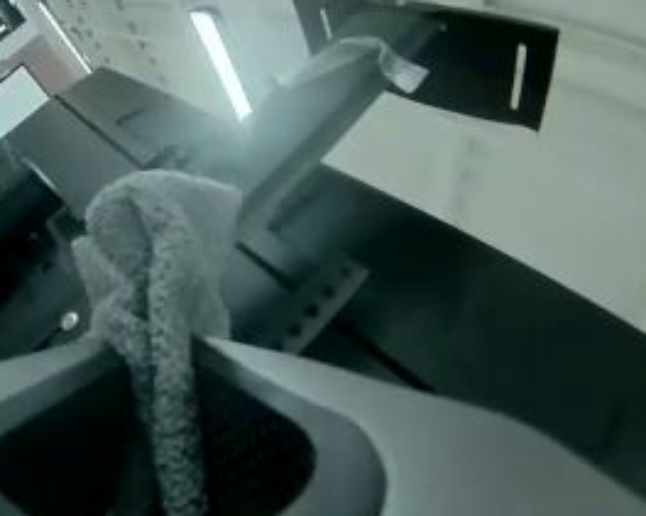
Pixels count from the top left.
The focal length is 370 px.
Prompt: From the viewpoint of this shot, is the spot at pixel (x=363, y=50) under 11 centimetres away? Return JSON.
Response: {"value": false}

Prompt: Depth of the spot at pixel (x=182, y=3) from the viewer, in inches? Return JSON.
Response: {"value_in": 74.7}

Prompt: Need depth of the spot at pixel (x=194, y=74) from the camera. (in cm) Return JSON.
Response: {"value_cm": 292.2}

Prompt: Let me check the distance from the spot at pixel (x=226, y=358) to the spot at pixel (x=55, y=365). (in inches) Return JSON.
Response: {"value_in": 1.7}

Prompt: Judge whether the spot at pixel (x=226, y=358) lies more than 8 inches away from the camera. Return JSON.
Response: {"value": false}

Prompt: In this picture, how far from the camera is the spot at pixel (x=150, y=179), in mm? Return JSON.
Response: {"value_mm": 96}

